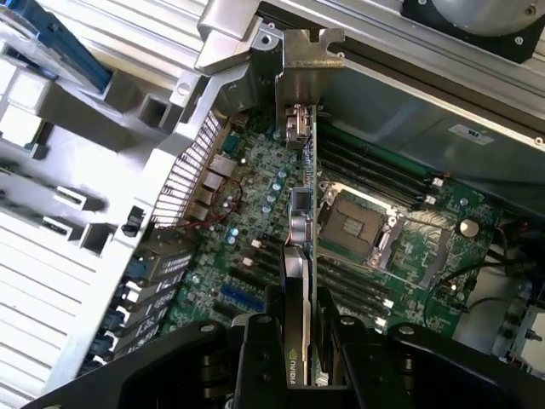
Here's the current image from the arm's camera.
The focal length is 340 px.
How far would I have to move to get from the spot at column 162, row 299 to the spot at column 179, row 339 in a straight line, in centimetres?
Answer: 23.9
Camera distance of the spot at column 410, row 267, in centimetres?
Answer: 35.4
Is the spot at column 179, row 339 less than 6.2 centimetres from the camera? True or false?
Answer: False.
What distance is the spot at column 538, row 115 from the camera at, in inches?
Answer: 14.5
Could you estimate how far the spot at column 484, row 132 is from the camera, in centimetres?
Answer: 23.0
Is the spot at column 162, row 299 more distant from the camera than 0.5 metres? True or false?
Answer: False.
